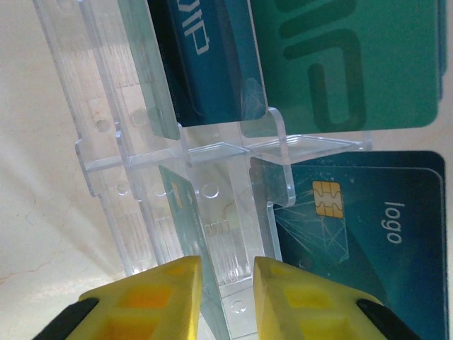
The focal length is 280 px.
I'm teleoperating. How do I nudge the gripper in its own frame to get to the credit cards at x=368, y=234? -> right 1.5 inches, then up 0.9 inches, then back 0.4 inches
